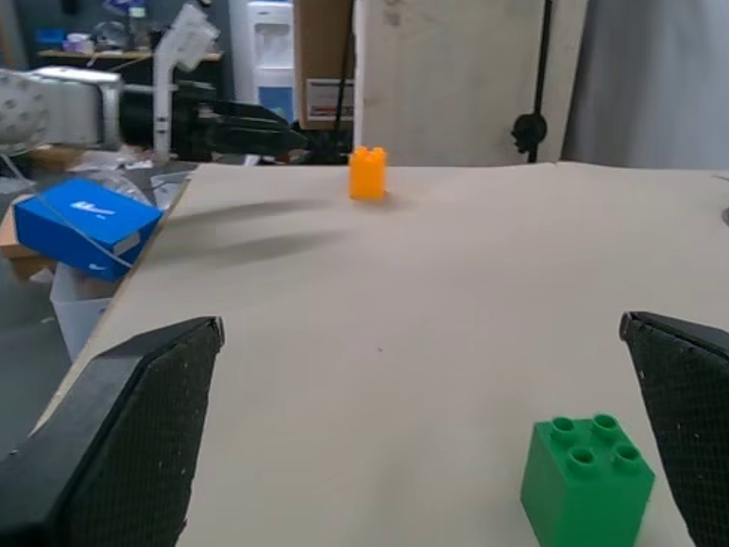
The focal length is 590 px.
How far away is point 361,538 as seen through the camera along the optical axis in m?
0.206

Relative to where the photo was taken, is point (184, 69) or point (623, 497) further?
point (184, 69)

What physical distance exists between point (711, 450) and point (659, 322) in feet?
0.072

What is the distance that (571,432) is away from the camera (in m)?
0.201

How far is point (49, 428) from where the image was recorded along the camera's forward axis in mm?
66

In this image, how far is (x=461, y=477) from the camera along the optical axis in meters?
0.234

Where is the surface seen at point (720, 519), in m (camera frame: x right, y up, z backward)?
(0.046, -0.032, -0.072)

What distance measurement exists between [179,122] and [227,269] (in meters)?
0.132

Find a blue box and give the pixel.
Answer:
(87, 221)

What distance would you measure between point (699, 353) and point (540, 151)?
1.166 metres

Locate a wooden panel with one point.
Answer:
[452, 51]

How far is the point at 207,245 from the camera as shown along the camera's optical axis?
444 mm

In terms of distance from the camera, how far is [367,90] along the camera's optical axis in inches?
43.84

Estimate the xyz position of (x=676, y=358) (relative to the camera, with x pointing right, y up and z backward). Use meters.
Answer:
(0.046, -0.013, -0.084)

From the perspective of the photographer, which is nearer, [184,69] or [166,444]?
[166,444]

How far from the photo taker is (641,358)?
9.5 centimetres

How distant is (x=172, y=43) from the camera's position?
44.0 cm

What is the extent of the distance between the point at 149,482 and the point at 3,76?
0.439m

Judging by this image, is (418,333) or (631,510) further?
(418,333)
